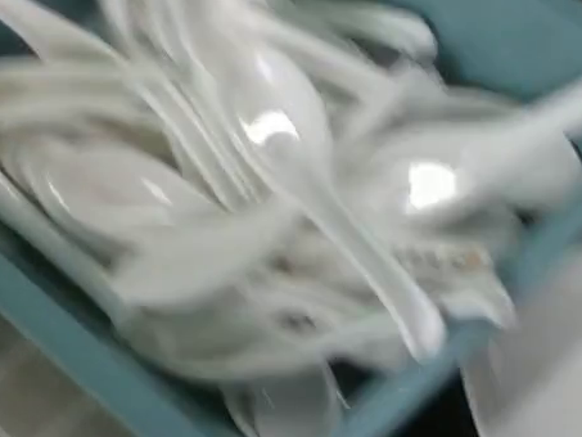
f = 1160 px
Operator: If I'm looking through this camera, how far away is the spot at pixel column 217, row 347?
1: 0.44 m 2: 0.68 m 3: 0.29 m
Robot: 1
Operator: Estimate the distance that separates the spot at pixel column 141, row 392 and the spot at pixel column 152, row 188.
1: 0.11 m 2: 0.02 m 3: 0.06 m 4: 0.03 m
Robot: 1
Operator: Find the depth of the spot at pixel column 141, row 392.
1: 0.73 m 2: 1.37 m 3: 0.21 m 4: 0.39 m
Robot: 4
